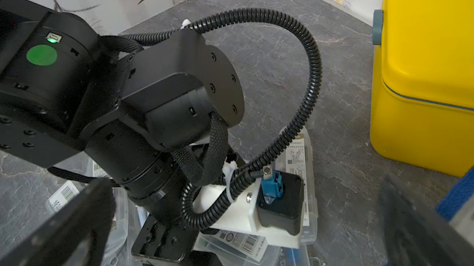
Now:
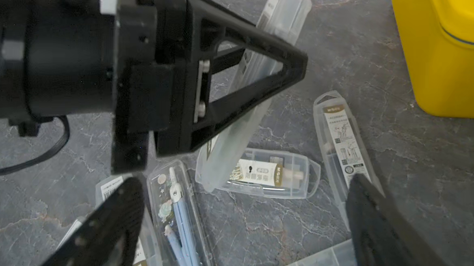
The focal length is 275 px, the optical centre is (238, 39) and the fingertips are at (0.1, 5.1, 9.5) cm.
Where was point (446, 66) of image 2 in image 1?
[386, 113]
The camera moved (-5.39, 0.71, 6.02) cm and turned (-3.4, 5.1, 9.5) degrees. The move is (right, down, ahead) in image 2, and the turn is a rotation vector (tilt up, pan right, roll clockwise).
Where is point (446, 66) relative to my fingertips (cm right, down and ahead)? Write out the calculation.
Match in image 1: (386, 113)
Lens distortion: small
Without the rotation = (386, 113) rotated by (3.4, -5.1, -9.5) degrees = (363, 71)
Shift in x = 363 - 446 = -83 px
Pixels from centre = 363 - 238 = 125 px
Depth = (focal length · move right - pixels from centre · move ahead) / shift = (275 · (-5.39) - 125 · 6.02) / (-83) = (-1482.25 - 752.5) / (-83) = -2234.75 / (-83) = 26.9 cm
Right of the camera ≈ 20.4 cm
Down from the camera ≈ 2.5 cm
Offset = (right, down, depth) - fingertips = (20.4, 2.5, 26.9) - (0.1, 5.1, 9.5) = (20.3, -2.6, 17.4) cm
Between the fingers? no
